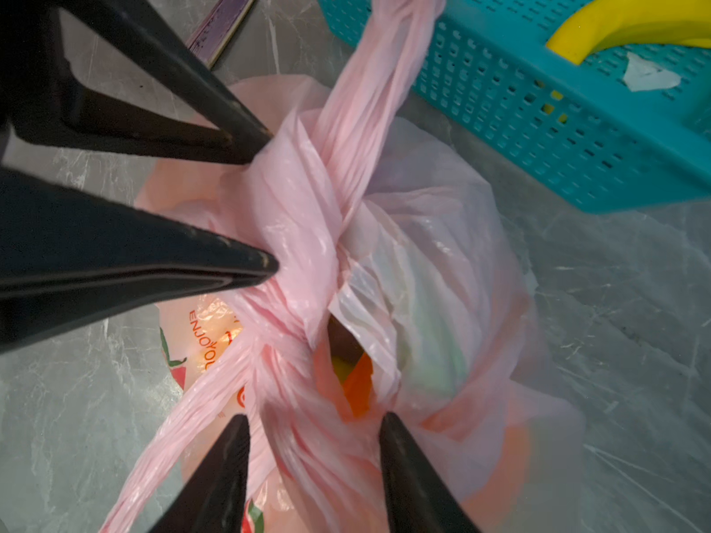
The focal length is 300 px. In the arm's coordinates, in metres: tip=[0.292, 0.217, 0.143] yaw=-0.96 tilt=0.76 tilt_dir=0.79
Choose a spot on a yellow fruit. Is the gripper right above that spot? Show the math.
Yellow fruit: at (613, 23)
Where the gripper would land: (311, 428)
Offset right in the picture ≈ 0.206 m
Offset up in the picture ≈ 0.234 m
Picture right, in the arm's axes = (cos(yaw), sin(yaw)) = (cos(-0.96), sin(-0.96)) = (0.574, -0.819)
Picture up, in the arm's axes = (-sin(yaw), cos(yaw)) = (0.819, 0.574)
Move = offset right × picture right + offset up × picture up = 0.206 × (0.574, -0.819) + 0.234 × (0.819, 0.574) = (0.310, -0.034) m
Target = tip + move = (0.292, 0.217) + (0.310, -0.034) = (0.602, 0.183) m
Length of the move = √(0.310² + (-0.034)²) = 0.312 m
Lined up (within 0.02 m)? 0.312 ≥ 0.02, so no
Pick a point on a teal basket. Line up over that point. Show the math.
Teal basket: at (619, 149)
Where the gripper would land: (311, 428)
Offset right in the picture ≈ 0.149 m
Offset up in the picture ≈ 0.114 m
Picture right, in the arm's axes = (cos(yaw), sin(yaw)) = (cos(-0.96), sin(-0.96)) = (0.574, -0.819)
Picture up, in the arm's axes = (-sin(yaw), cos(yaw)) = (0.819, 0.574)
Move = offset right × picture right + offset up × picture up = 0.149 × (0.574, -0.819) + 0.114 × (0.819, 0.574) = (0.179, -0.057) m
Target = tip + move = (0.292, 0.217) + (0.179, -0.057) = (0.471, 0.160) m
Length of the move = √(0.179² + (-0.057)²) = 0.188 m
Lined up before moving (within 0.02 m)? 0.188 ≥ 0.02, so no
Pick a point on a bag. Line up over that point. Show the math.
Bag: at (373, 217)
Where the gripper would land: (311, 428)
Offset right in the picture ≈ 0.023 m
Offset up in the picture ≈ 0.064 m
Picture right, in the arm's axes = (cos(yaw), sin(yaw)) = (cos(-0.96), sin(-0.96)) = (0.574, -0.819)
Picture up, in the arm's axes = (-sin(yaw), cos(yaw)) = (0.819, 0.574)
Move = offset right × picture right + offset up × picture up = 0.023 × (0.574, -0.819) + 0.064 × (0.819, 0.574) = (0.066, 0.018) m
Target = tip + move = (0.292, 0.217) + (0.066, 0.018) = (0.358, 0.235) m
Length of the move = √(0.066² + 0.018²) = 0.068 m
Lined up before moving (within 0.02 m)? 0.068 ≥ 0.02, so no
